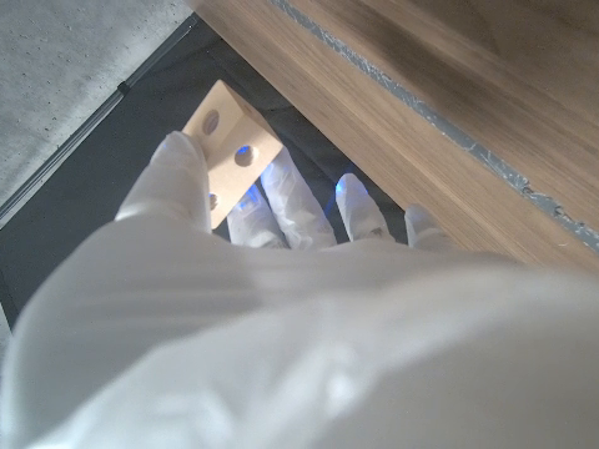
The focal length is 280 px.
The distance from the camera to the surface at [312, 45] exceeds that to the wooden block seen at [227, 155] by 19.8 cm.
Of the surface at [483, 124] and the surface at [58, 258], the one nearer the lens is the surface at [483, 124].
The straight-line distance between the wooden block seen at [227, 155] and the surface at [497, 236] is 28.5 cm.
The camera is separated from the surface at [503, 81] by 15.2 cm.
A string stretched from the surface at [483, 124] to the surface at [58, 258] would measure 88.5 cm.
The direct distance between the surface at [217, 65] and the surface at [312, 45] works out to 45.4 cm.
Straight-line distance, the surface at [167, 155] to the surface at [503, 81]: 17.8 cm.
